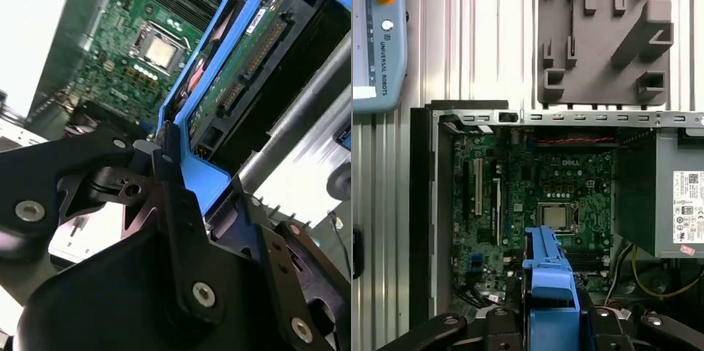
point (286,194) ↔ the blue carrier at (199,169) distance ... 0.46 m
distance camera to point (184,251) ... 0.07 m
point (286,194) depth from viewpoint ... 0.54 m
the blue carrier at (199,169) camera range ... 0.13 m
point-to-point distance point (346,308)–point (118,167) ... 0.09 m
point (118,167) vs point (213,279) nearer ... point (213,279)
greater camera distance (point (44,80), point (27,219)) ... point (44,80)
